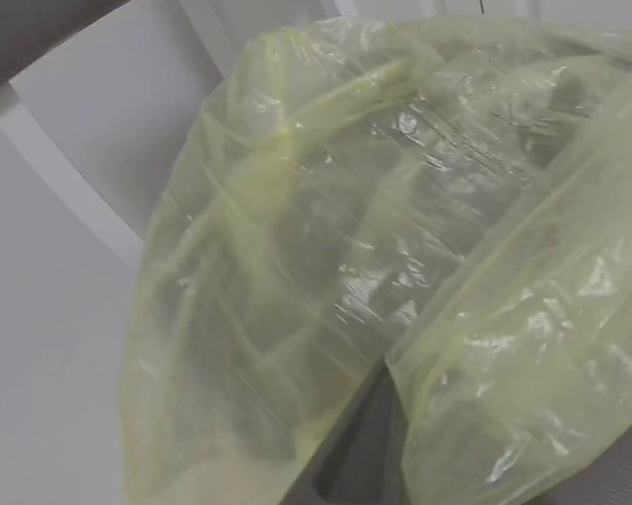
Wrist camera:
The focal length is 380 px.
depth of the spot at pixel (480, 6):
37.4 cm.
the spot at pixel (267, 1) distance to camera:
43.0 cm.
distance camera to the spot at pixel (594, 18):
33.7 cm.
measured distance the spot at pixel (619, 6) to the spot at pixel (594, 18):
4.0 cm.
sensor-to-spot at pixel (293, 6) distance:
42.8 cm.
